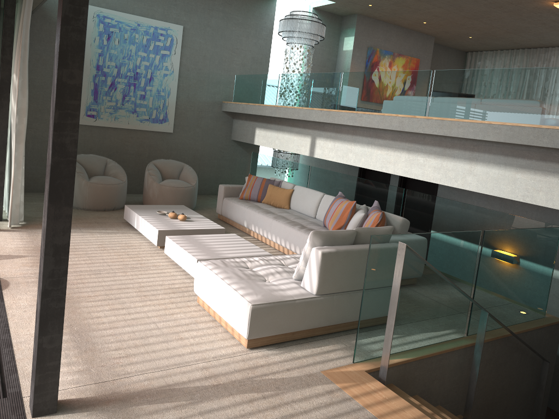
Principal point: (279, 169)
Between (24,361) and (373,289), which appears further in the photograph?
(373,289)

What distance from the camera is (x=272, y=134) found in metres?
8.84

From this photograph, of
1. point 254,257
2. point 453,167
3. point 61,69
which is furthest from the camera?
point 453,167

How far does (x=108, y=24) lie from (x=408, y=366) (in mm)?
7407

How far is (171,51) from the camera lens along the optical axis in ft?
30.0

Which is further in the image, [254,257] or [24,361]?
[254,257]

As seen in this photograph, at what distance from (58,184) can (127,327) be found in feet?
5.63

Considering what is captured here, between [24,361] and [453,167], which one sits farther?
[453,167]

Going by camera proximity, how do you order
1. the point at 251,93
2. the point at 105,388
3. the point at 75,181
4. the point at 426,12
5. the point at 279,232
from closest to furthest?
1. the point at 105,388
2. the point at 279,232
3. the point at 75,181
4. the point at 251,93
5. the point at 426,12

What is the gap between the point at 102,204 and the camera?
24.4 feet

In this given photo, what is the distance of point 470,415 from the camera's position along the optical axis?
415 cm

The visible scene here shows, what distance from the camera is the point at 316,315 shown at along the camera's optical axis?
3.85m

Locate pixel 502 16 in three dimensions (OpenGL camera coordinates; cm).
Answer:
(444, 304, -959)

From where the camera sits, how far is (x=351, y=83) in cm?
698

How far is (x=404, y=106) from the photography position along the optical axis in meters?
6.12

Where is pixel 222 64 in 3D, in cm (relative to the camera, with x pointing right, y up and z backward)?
(-116, 213, -980)

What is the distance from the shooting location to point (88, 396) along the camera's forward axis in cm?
281

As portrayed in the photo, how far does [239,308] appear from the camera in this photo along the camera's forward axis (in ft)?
11.8

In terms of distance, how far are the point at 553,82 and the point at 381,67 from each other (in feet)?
23.1

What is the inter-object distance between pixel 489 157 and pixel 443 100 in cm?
87

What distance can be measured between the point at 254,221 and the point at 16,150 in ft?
10.5

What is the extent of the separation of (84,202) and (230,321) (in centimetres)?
453

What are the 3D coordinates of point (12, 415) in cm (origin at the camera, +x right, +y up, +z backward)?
(-142, -131, -257)
